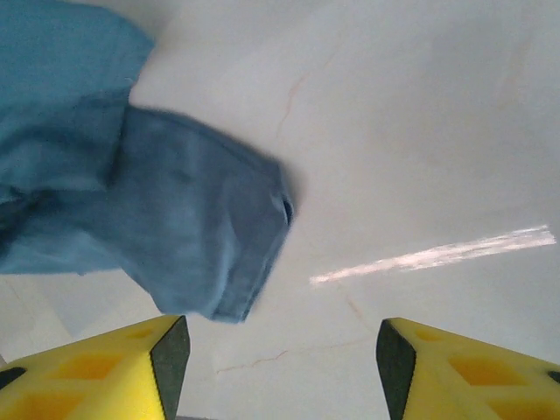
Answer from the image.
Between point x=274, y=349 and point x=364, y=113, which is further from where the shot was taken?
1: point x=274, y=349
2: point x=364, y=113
1
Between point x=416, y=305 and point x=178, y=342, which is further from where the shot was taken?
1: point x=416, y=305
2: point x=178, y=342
1
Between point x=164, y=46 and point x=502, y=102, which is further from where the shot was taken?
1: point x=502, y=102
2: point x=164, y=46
2
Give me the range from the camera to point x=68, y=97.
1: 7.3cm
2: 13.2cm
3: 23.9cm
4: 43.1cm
3
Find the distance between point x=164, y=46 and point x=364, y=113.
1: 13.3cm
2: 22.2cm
1
